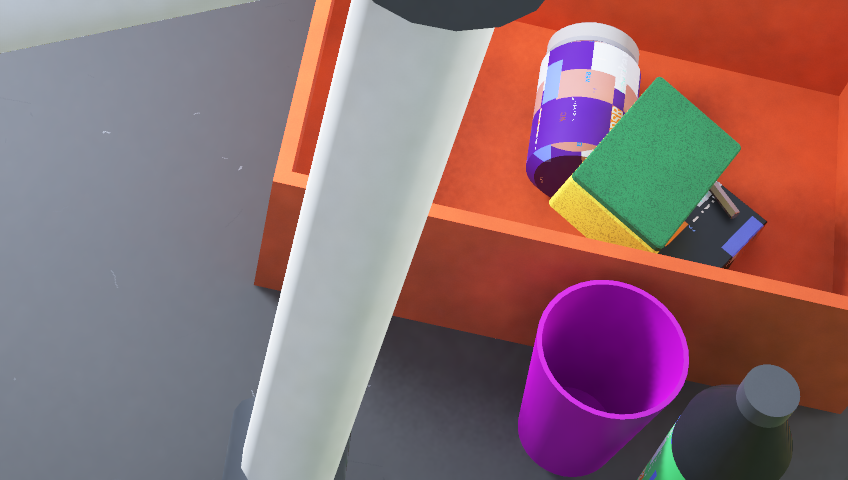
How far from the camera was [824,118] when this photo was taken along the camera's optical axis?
49.59 inches

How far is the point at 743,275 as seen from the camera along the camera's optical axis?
1038 millimetres

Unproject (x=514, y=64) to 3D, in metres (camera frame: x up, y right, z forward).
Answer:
(0.121, 0.062, 1.237)

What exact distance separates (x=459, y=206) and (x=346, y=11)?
169 mm

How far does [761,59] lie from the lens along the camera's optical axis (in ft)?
4.107

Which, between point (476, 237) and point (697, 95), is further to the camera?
point (697, 95)

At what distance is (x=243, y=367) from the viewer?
3.565ft

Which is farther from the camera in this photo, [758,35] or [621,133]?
[758,35]

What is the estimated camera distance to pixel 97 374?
106.8 centimetres

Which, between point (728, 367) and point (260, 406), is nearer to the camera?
point (260, 406)

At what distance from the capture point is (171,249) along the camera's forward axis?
1120 millimetres

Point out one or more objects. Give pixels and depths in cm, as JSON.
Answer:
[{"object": "jar", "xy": [579, 99], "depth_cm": 114.8}, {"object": "cup", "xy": [603, 370], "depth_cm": 109.1}]

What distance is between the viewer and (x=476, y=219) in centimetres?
102.6

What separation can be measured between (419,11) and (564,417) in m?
0.497

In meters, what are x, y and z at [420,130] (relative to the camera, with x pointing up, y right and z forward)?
(0.038, -0.001, 0.621)

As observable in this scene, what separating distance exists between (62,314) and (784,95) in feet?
1.723

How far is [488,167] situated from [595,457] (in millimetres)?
230

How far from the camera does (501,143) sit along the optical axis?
1201 millimetres
